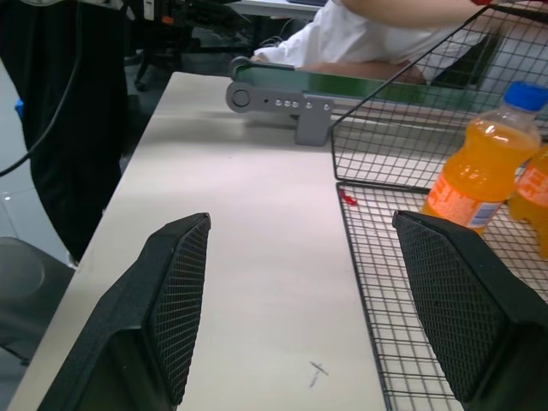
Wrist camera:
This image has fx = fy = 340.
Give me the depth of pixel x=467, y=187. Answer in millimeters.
I'd estimate 300mm.

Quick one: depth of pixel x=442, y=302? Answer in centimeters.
Close to 7.6cm.

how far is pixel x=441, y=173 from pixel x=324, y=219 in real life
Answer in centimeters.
The distance is about 12.3cm.

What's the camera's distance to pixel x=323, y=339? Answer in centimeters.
Its depth is about 24.3cm.

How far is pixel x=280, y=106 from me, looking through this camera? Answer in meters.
That's 0.430m.

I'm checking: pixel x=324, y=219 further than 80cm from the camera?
No.

